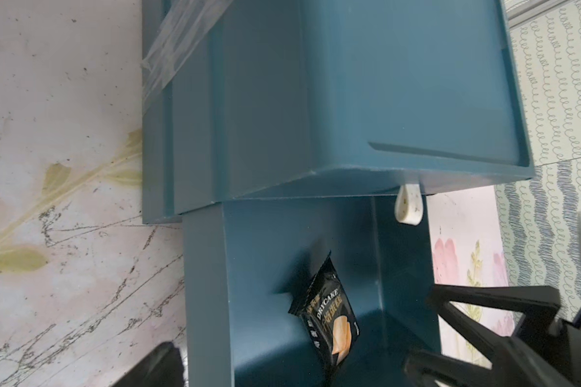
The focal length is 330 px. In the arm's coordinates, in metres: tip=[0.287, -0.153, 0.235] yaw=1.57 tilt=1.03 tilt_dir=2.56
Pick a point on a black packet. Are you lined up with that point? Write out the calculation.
Black packet: at (321, 306)
Spot straight below the gripper: (212, 334)
Error right in the picture ≈ 0.105 m
Error up in the picture ≈ 0.008 m
Picture right, in the arm's axes = (cos(yaw), sin(yaw)) = (cos(1.57), sin(1.57)) = (0.001, 1.000)
Picture up, in the arm's axes = (-sin(yaw), cos(yaw)) = (-1.000, 0.001)
Move = error right × picture right + error up × picture up = 0.105 × (0.001, 1.000) + 0.008 × (-1.000, 0.001) = (-0.008, 0.105) m
Goal = tip + move = (0.287, -0.153) + (-0.008, 0.105) = (0.279, -0.048) m
Length of the move = √((-0.008)² + 0.105²) = 0.105 m
Lined up (within 0.02 m)? 0.105 ≥ 0.02, so no
